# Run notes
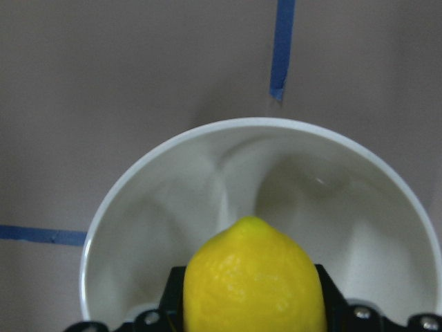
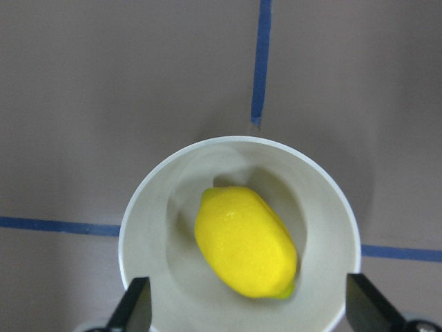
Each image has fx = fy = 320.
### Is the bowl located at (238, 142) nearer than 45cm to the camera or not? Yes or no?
yes

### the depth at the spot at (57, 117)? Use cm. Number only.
27.0

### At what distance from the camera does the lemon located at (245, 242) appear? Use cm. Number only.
21.1

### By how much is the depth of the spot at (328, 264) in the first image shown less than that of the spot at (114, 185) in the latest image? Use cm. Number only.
7.3

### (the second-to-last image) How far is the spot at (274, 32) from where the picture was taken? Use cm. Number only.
18.3

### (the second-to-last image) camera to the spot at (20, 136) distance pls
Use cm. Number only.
20.4

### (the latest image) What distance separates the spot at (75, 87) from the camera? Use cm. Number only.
26.6

